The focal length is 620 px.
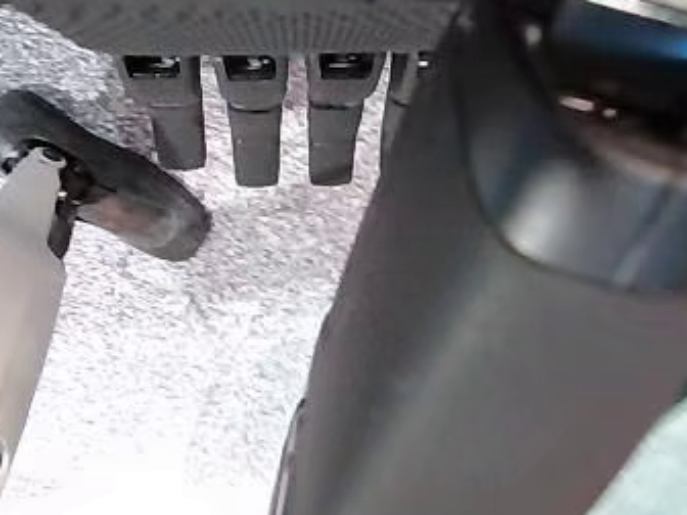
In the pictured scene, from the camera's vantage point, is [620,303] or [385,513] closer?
[620,303]

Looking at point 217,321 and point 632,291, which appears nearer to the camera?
point 632,291

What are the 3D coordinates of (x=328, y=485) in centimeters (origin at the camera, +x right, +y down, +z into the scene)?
(-0.2, 2.7, 7.5)

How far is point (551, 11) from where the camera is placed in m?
0.051

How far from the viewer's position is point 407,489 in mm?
68

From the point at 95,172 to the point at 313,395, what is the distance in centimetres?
43.2

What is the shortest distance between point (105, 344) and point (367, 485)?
59.5cm

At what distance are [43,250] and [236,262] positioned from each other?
0.826 feet

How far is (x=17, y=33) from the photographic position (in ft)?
1.514

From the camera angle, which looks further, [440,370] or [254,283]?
[254,283]

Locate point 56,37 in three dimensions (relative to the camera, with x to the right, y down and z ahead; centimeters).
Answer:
(-23.0, -17.6, 46.4)

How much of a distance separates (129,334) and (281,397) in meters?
0.169

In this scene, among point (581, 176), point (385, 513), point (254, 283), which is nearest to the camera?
point (581, 176)

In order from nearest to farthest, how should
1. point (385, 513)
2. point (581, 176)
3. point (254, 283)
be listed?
point (581, 176)
point (385, 513)
point (254, 283)

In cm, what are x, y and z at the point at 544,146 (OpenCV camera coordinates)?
(1.4, -0.8, 4.6)

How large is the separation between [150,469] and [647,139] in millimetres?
728

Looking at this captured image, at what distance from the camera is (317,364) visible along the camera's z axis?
0.278ft

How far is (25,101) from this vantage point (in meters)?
0.457

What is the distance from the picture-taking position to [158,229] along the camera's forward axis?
515 mm

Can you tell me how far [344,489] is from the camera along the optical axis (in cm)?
7.3

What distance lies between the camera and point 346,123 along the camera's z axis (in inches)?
6.03

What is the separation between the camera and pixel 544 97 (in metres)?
0.047
